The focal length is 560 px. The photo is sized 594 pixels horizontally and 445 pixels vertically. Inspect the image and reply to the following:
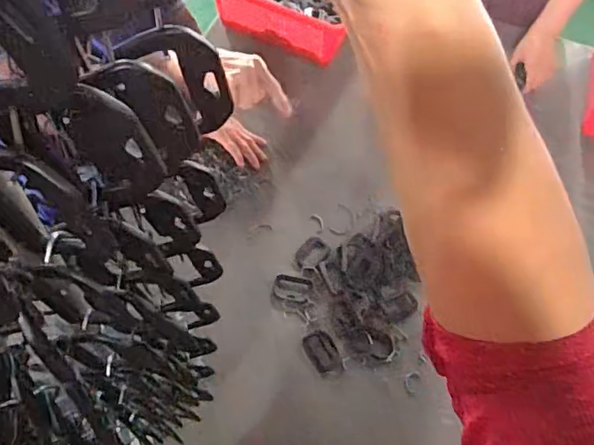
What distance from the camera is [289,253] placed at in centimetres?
91.8

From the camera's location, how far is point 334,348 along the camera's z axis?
0.836 m

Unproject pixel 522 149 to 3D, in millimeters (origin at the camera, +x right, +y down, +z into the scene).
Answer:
(86, -28, 213)

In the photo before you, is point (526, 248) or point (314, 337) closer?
point (526, 248)

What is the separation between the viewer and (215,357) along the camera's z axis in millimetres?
824

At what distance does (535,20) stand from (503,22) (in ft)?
0.227

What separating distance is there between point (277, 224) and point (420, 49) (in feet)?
2.559

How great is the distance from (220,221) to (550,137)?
69.3 centimetres

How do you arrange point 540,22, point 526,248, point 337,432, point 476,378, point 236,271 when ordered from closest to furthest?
point 526,248, point 476,378, point 337,432, point 236,271, point 540,22

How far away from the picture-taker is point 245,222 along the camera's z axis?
0.943m

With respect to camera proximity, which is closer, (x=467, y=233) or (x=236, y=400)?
(x=467, y=233)

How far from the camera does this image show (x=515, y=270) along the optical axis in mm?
234

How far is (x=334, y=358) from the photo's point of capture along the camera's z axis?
0.829 meters

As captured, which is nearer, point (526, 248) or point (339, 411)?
point (526, 248)

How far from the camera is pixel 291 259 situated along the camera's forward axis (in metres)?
0.912

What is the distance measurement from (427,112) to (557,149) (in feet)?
3.506

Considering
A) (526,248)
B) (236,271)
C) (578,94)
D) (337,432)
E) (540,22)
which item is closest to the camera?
(526,248)

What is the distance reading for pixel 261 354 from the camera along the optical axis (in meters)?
0.824

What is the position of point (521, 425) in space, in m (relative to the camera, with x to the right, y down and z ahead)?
(0.108, 0.098, 0.267)

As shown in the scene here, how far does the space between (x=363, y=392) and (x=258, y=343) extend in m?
0.169

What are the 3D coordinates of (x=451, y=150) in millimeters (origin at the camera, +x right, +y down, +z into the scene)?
(57, -26, 204)

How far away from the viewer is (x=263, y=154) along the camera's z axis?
990 mm

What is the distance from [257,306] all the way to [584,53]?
95.3cm
